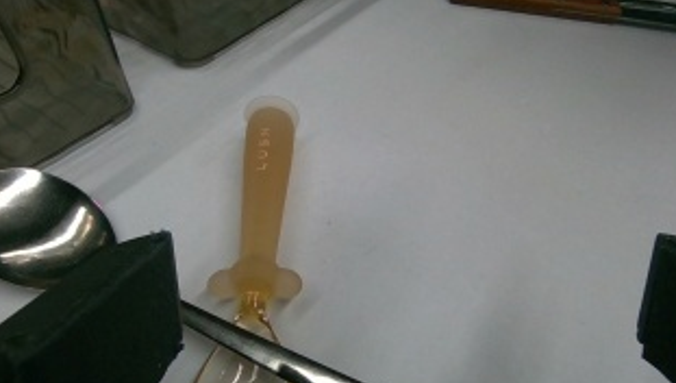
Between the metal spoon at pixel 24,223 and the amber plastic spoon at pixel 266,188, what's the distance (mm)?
73mm
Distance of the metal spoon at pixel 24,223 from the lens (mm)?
148mm
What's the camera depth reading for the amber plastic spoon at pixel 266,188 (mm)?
161mm
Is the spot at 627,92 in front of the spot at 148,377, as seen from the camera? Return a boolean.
false
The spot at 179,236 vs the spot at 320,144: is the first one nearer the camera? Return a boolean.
true
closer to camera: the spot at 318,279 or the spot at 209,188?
the spot at 318,279
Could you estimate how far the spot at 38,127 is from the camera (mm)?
172mm
